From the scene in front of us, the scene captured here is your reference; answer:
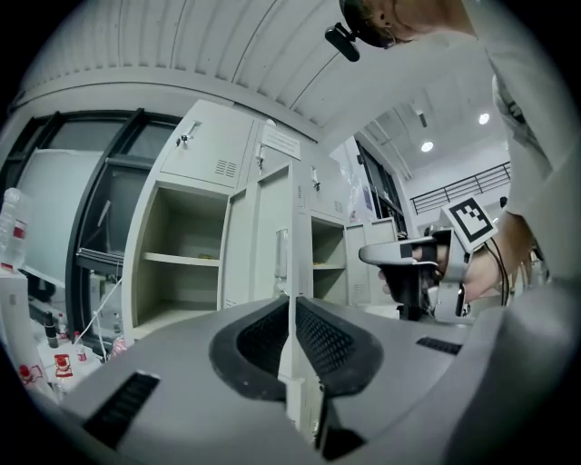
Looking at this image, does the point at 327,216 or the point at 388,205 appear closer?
the point at 327,216

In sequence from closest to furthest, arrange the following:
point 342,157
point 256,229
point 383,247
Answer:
point 383,247 < point 256,229 < point 342,157

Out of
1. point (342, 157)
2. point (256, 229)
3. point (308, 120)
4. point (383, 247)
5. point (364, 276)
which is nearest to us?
point (383, 247)

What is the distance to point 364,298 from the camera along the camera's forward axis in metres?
0.582

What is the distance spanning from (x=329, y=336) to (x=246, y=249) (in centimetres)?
26.6

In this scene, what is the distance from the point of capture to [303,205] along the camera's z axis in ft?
1.913

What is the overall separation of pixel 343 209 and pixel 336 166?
12.35 inches

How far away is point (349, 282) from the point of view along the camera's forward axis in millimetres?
644

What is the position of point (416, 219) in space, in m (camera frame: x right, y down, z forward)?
(5.018, -0.476, 4.476)

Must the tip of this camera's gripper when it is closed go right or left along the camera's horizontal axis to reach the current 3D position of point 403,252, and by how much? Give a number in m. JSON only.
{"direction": "right", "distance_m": 0.129}

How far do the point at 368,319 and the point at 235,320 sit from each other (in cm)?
7.7

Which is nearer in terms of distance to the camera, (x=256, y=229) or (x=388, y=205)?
(x=256, y=229)

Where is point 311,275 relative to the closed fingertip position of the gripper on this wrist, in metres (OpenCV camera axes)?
(0.065, 0.121, 0.408)

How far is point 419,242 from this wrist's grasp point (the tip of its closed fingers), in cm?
15.4

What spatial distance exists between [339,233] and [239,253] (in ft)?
2.008

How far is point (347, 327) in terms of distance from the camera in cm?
6.2

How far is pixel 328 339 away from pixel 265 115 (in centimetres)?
179.4

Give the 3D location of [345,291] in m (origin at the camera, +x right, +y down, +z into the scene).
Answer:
(0.284, 0.327, 0.684)

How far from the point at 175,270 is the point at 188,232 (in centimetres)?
20.0

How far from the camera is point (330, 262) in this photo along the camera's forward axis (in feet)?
2.649

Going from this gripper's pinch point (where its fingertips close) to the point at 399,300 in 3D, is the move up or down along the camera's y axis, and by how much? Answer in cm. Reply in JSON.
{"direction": "down", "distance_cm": 5.2}

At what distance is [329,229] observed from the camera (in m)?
0.798

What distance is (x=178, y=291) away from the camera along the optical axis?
1.652 ft

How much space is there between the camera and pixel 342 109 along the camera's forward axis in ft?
4.096

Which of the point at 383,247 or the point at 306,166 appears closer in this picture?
the point at 383,247

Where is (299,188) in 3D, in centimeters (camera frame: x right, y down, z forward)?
(2.7, -18.9, 59.3)

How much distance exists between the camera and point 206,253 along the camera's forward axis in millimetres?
638
